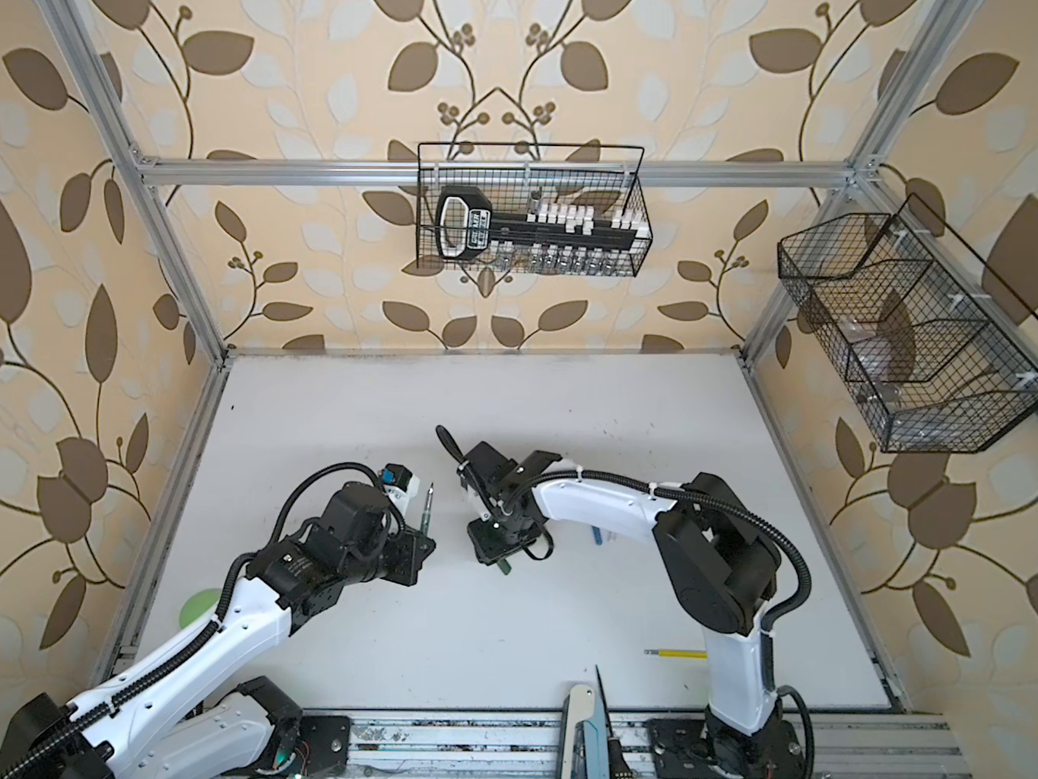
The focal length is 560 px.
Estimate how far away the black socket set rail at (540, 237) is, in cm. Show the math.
Endpoints: (535, 273), (546, 201)
Physical size ≈ 11.2 cm
Apparent size = sqrt((546 - 535)^2 + (273 - 201)^2) = 73 px
Depth = focal length * physical size / apparent size = 560 * 11.2 / 73 = 85.9 cm
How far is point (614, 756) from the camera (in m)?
0.74
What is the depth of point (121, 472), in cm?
93.4
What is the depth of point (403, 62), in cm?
82.1
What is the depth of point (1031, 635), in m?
0.66
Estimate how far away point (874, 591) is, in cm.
90.8
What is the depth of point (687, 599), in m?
0.53
